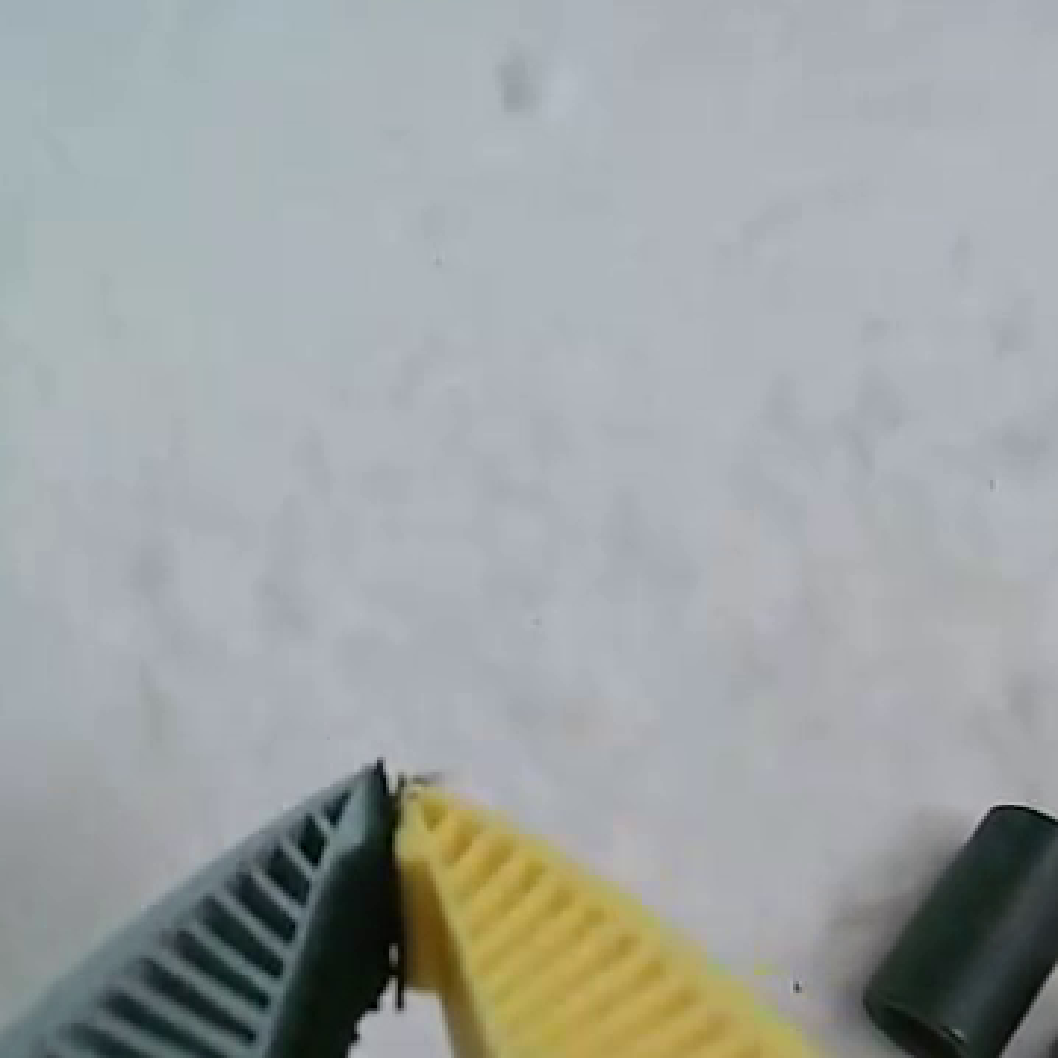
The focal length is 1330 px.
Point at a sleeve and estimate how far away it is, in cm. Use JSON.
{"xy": [982, 935], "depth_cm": 17.7}
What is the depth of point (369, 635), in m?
0.216
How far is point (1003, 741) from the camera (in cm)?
20.1
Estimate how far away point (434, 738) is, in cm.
20.7
